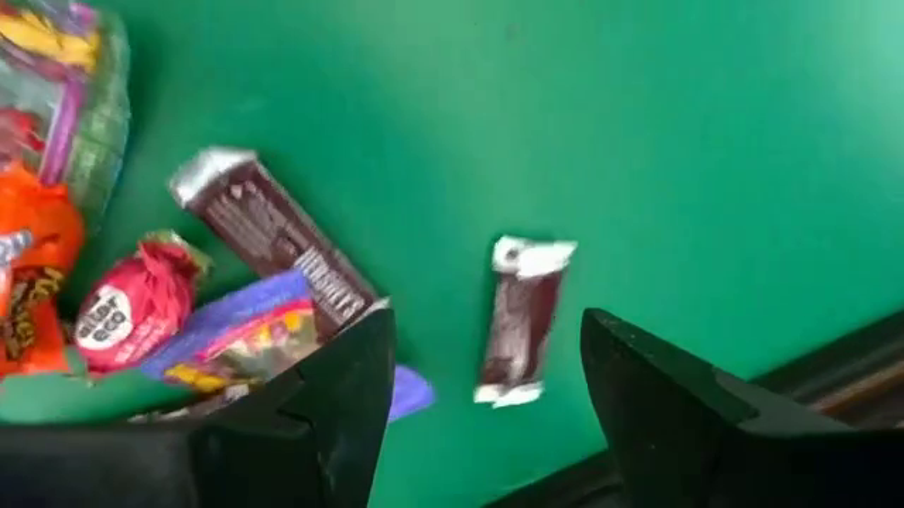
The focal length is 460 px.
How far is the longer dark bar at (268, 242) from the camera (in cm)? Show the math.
Actual size ≈ 2.7 cm
Edge pixels: (246, 263), (304, 211)
Size in the image = √((304 - 246)² + (263 - 211)²) = 78 px
Depth = focal length × actual size / size in the image = 460 × 2.7 / 78 = 15.9 cm
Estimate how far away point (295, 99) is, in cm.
15.3
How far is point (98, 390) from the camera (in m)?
0.17
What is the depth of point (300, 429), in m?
0.05
